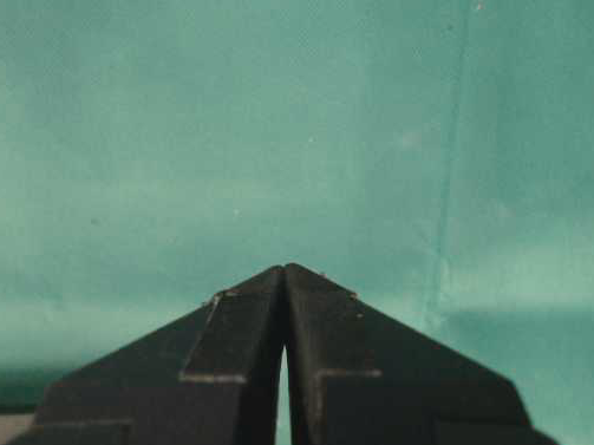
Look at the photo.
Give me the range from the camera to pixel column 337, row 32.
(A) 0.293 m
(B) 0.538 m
(A)
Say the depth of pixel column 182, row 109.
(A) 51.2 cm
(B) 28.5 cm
(B)
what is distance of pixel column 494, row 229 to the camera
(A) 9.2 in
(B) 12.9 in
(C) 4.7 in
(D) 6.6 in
(B)
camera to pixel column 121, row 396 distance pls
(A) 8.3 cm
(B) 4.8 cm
(A)
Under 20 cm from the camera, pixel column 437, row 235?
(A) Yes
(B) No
(B)
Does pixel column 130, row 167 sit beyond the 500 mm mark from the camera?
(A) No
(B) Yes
(A)
